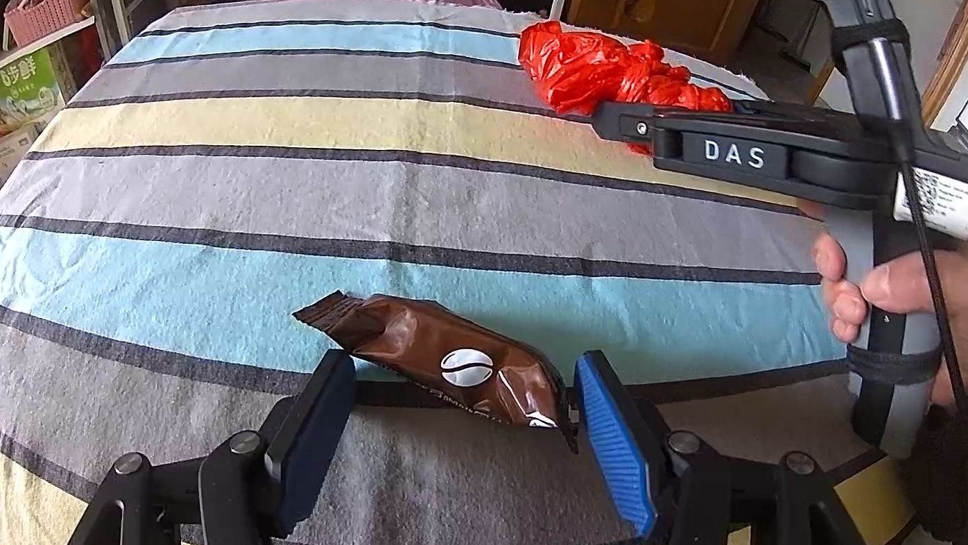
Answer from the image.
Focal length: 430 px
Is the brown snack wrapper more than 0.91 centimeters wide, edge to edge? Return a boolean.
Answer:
true
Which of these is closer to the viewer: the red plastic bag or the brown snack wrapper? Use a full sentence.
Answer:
Depth-wise, of the red plastic bag and the brown snack wrapper, the nearer is the brown snack wrapper.
